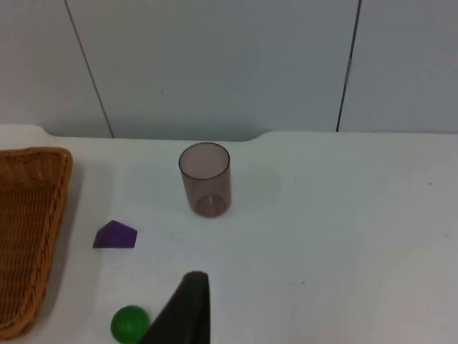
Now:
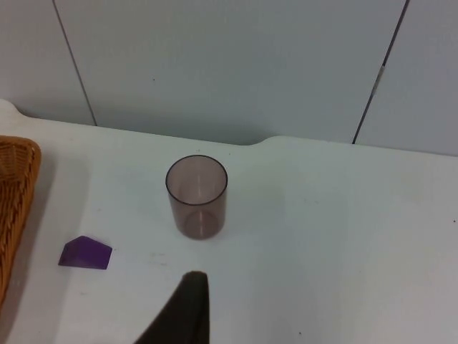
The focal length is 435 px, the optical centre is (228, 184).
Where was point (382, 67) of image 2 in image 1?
[349, 58]
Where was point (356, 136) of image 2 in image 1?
[338, 124]
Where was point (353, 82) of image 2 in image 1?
[328, 75]
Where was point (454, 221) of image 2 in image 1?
[429, 185]
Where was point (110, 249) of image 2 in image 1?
[135, 231]
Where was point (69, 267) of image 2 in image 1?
[102, 249]
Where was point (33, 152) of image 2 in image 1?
[66, 156]
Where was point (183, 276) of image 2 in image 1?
[199, 248]
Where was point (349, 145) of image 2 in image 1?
[333, 133]
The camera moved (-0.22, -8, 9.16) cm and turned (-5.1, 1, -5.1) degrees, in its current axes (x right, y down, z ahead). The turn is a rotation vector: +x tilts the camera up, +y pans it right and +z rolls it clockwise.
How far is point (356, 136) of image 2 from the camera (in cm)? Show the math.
Match in image 1: (338, 124)
Lens distortion: small
Corrected for the turn = (338, 124) rotated by (5.1, -1, 5.1) degrees = (338, 94)
Shift in y = 94 − 136 = -42 px
Pixels from centre = 94 − 184 = -90 px
Depth = (focal length × move down − pixels from centre × move ahead) / shift = (435 × (-8) − (-90) × 9.16) / (-42) = (-3480 − (-824.4)) / (-42) = -2655.6 / (-42) = 63.2 cm
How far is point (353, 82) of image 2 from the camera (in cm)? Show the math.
Match in image 1: (328, 75)
Lens distortion: small
Corrected for the turn = (328, 75) rotated by (5.1, -1, 5.1) degrees = (334, 43)
Shift in y = 43 − 82 = -39 px
Pixels from centre = 43 − 184 = -141 px
Depth = (focal length × move down − pixels from centre × move ahead) / shift = (435 × (-8) − (-141) × 9.16) / (-39) = (-3480 − (-1291.56)) / (-39) = -2188.44 / (-39) = 56.1 cm
